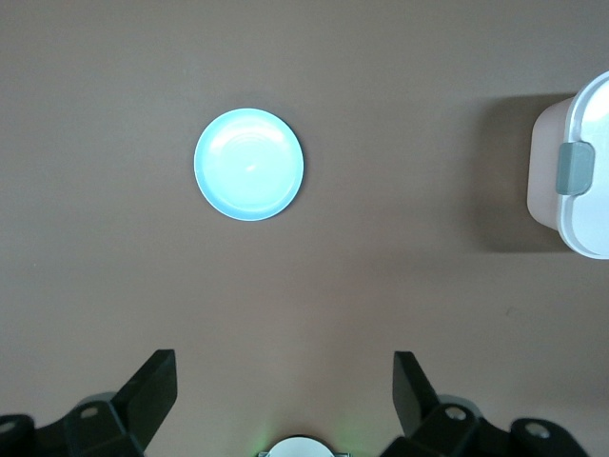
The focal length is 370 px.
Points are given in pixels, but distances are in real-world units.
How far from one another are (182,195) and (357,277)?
34.4cm

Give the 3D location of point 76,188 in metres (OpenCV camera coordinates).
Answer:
(-0.419, -0.079, 0.663)

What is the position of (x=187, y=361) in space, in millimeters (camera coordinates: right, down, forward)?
(-233, 251, 717)

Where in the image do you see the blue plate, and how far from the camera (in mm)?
[249,164], 629 mm

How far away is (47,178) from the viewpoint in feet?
2.175

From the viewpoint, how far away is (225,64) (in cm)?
60.5

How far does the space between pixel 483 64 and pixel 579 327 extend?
487 mm

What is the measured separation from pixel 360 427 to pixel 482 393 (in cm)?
24.2

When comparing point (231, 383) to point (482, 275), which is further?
point (231, 383)

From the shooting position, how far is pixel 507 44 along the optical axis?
571 mm

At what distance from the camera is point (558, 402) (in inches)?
26.91

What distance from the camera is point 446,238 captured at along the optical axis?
63.7 centimetres

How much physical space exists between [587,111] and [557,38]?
204mm

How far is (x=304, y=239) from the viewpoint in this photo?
2.145 ft

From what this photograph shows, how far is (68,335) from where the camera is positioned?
2.372ft

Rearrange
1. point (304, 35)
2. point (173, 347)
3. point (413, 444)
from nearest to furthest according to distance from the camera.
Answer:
point (413, 444), point (304, 35), point (173, 347)

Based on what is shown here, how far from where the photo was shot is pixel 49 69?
0.625m

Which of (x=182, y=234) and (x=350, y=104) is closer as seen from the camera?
(x=350, y=104)
